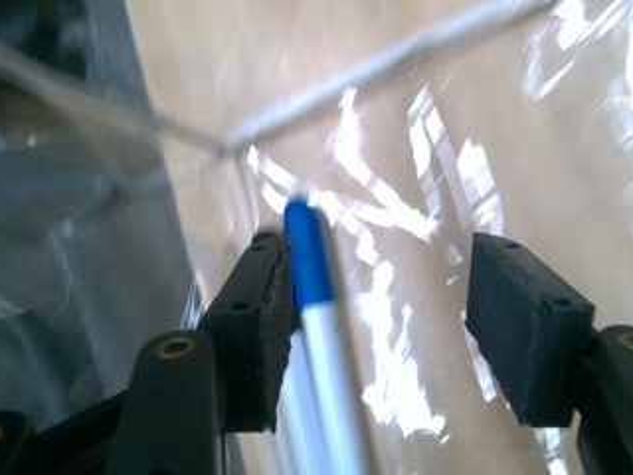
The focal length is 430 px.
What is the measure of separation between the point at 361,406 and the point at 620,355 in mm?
135

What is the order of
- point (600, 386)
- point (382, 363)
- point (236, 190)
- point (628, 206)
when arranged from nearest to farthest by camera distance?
1. point (600, 386)
2. point (628, 206)
3. point (382, 363)
4. point (236, 190)

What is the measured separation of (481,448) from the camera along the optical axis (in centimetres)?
16.3

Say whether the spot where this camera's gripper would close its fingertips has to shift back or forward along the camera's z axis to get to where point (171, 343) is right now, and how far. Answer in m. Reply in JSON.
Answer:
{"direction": "back", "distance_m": 0.040}

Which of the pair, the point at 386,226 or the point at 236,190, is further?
the point at 236,190

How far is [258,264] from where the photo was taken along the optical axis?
9.2 centimetres

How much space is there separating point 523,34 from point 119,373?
0.25 meters

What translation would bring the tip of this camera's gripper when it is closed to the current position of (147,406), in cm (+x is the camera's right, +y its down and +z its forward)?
(-3.8, 1.6, -5.4)

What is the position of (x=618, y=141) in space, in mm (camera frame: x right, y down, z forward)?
(113, -36, 153)

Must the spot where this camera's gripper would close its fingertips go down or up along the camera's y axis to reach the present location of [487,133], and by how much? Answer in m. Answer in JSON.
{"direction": "up", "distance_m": 0.049}

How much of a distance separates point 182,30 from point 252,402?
21.6 centimetres

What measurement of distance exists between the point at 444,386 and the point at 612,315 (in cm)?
6.8

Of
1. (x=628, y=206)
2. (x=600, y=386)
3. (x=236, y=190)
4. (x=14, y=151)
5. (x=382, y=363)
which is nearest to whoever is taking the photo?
(x=600, y=386)

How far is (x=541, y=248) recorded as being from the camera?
0.16m

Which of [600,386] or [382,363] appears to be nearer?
[600,386]

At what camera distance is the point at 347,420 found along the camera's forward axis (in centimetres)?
17.0

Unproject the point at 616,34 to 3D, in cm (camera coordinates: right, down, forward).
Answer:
(11.4, -7.7, 15.5)

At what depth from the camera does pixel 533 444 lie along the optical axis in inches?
6.15

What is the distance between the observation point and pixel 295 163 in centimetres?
20.1

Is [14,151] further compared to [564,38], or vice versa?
[14,151]

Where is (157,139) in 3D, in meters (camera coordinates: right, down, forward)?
(-0.084, -0.052, 0.234)

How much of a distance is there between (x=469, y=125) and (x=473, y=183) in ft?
0.08

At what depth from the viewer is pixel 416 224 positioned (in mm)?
178

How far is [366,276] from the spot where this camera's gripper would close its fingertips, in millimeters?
74

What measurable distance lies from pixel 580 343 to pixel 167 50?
0.24 metres

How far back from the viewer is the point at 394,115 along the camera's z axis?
185 millimetres

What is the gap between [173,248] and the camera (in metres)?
0.24
